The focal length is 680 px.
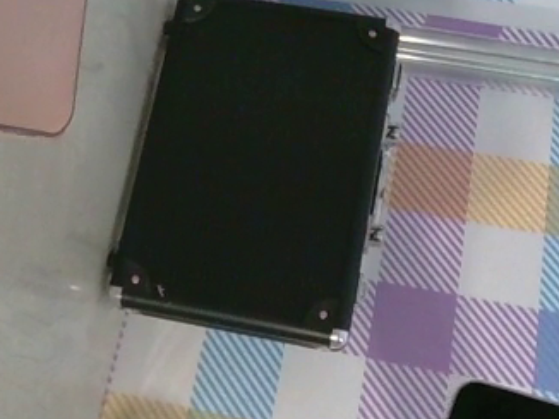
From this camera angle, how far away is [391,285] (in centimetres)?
75.0

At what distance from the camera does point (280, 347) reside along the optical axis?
721 mm

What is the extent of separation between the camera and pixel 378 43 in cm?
61.0

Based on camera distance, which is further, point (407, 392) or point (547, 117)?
point (547, 117)

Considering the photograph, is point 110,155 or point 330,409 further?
point 330,409

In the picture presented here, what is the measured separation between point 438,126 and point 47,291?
1.757 ft

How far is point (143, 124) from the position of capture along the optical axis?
0.62 metres

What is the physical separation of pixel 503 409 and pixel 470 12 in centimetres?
69.4

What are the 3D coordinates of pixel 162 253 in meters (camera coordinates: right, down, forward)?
(-0.100, 0.037, 0.566)

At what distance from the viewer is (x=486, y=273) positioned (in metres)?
0.76

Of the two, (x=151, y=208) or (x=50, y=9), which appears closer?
(x=50, y=9)

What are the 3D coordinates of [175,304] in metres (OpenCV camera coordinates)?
(-0.087, 0.080, 0.555)

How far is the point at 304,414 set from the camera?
694 mm

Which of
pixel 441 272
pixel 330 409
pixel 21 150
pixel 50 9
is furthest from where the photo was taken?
pixel 441 272

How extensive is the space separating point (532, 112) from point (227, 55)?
41.3 cm

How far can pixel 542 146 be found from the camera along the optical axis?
0.82m

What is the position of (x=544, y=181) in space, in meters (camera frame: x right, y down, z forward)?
(0.305, -0.031, 0.800)

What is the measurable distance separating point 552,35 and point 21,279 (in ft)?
2.20

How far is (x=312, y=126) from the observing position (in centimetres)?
59.2

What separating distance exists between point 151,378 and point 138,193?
0.23 meters

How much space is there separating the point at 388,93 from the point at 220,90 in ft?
0.48

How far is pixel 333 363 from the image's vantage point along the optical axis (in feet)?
2.35

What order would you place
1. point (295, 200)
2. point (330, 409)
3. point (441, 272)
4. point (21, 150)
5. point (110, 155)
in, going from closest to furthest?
point (21, 150), point (110, 155), point (295, 200), point (330, 409), point (441, 272)
